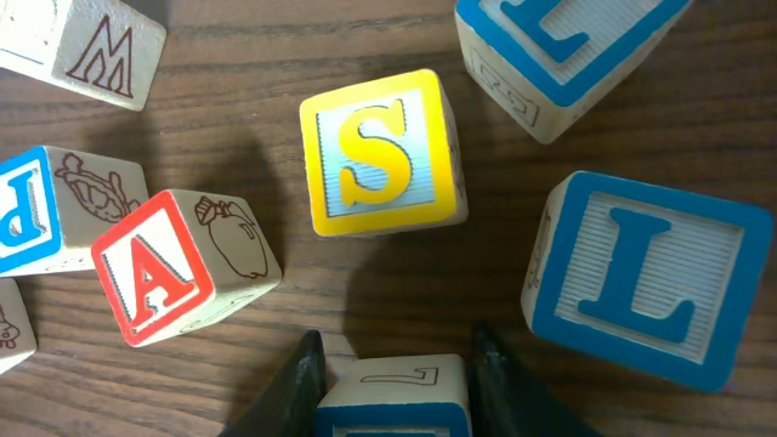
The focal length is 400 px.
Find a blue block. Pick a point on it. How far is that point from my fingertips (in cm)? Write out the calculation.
Where the fingertips would meet: pixel (383, 361), depth ~ 9.5 cm
Blue block: pixel (648, 260), depth ~ 6.4 cm
Forward = object depth - fingertip depth = 6.4 - 9.5 = -3.1 cm
Right of the fingertips ~ 4.4 cm
Down from the fingertips ~ -2.8 cm
Distance = sqrt(forward**2 + right**2 + down**2) = sqrt((-3.1)**2 + 4.4**2 + (-2.8)**2) = 6.1 cm
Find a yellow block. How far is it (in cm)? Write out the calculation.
Pixel: (379, 126)
Edge pixels: (369, 81), (392, 231)
Apparent span = sqrt((392 - 369)**2 + (231 - 81)**2) = 152 px
Actual span ~ 3.0 cm
Distance = focal length * actual span / apparent span = 400 * 3.0 / 152 = 7.9 cm
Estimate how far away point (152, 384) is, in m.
0.128
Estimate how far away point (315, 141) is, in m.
0.082
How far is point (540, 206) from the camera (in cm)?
9.7
